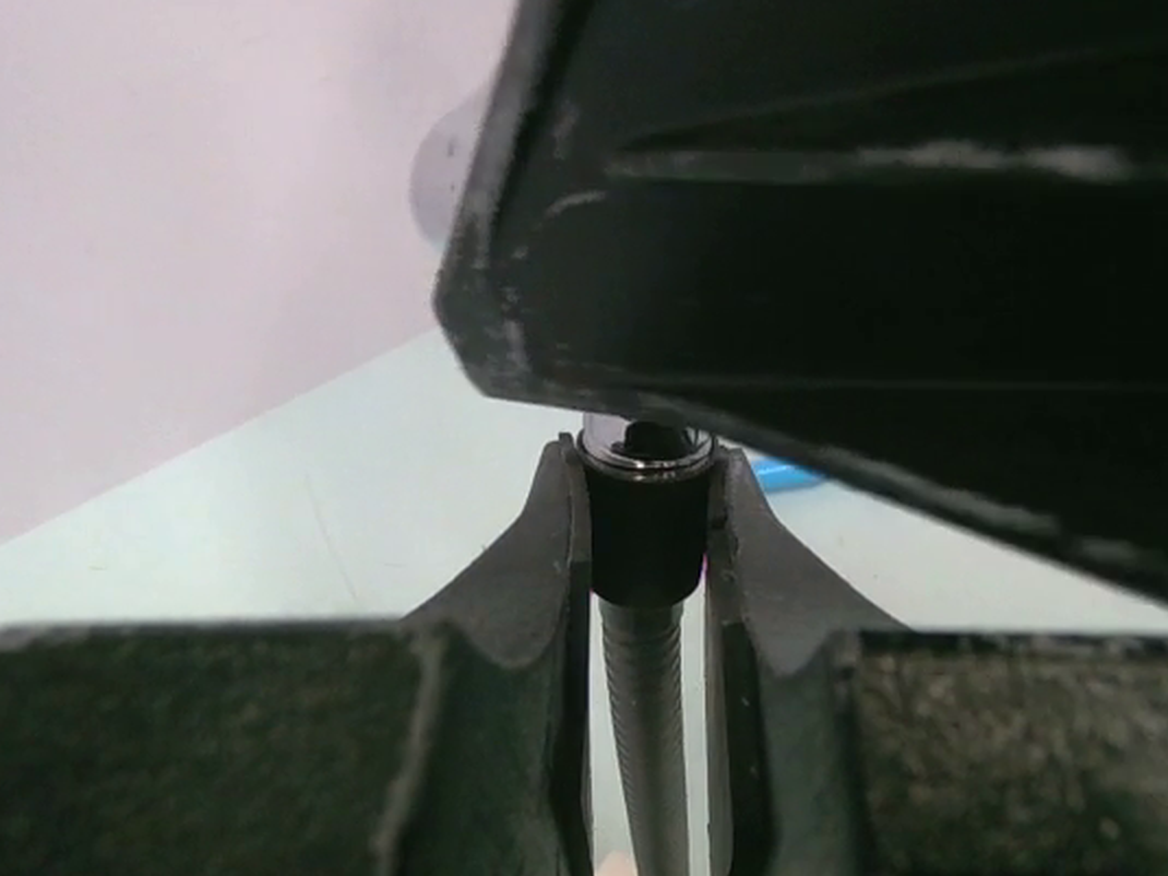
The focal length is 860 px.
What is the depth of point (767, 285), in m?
0.064
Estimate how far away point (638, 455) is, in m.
0.126
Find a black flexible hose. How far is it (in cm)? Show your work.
Location: (647, 754)
Edge pixels: (616, 745), (683, 743)
Size in pixels = √((683 − 616)² + (745 − 743)²) = 67 px
Real size ≈ 1.3 cm
Distance from the camera = focal length × real size ÷ size in pixels = 860 × 1.3 ÷ 67 = 16.7 cm
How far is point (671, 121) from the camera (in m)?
0.061
